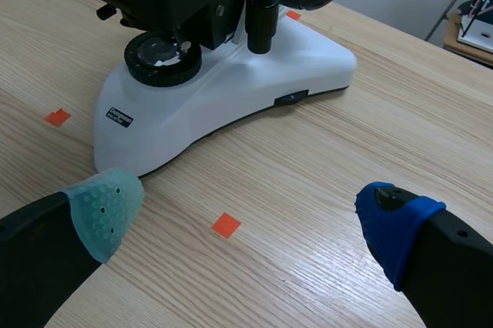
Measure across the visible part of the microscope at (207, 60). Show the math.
Real size ≈ 24.2 cm
Edge pixels: (107, 78), (330, 39)
Apparent size = √((330 - 107)² + (78 - 39)²) = 226 px
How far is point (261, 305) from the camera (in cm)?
27.1
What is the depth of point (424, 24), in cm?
130.1
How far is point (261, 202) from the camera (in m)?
0.320
